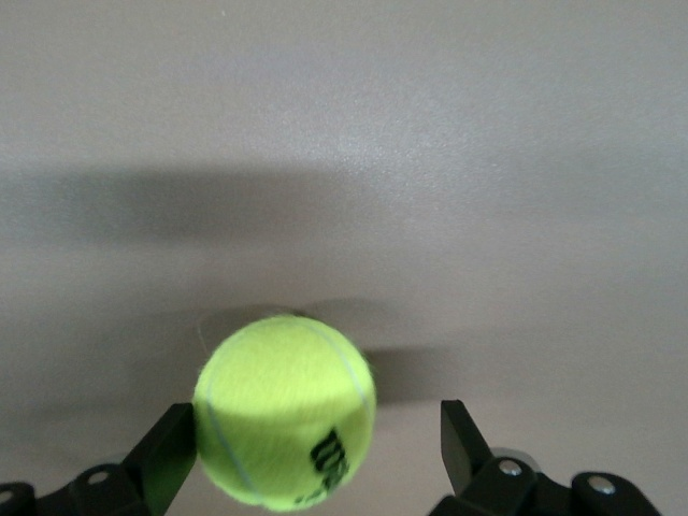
Work out how far the surface at (513, 275) is from the camera's viewpoint. Use m. Just the number. -> 0.186
how far behind the surface at (343, 470), depth-wise, is the surface at (391, 358)? Use m. Just the number. -> 0.049
Given the yellow tennis ball at (285, 412) and the surface at (364, 165), return the one closer to the camera. -> yellow tennis ball at (285, 412)
Is the camera more than 0.3 m away from the surface at (57, 183)? Answer yes or no. -> no
Along the viewing direction, how far away is the surface at (27, 219)? Use m. Just the number. -> 0.160
does the camera sit more than 0.08 m from the surface at (191, 187)
Answer yes or no. -> yes
